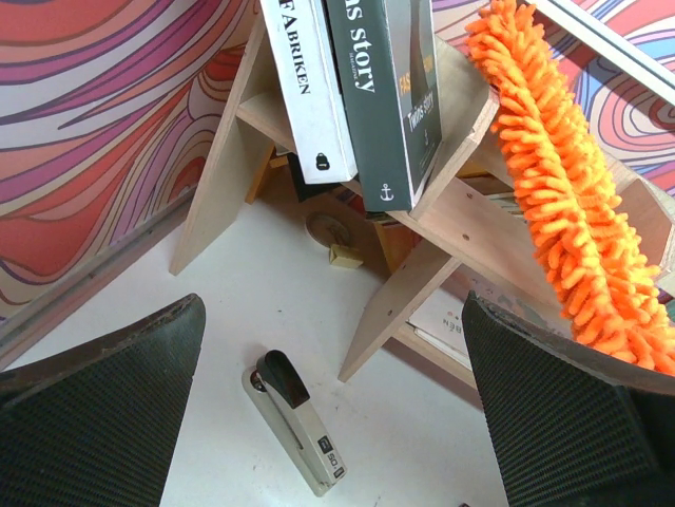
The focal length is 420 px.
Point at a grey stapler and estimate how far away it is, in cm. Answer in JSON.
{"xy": [272, 382], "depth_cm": 42.9}
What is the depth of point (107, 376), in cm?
8.6
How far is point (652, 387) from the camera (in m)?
0.067
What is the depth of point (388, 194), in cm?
32.8
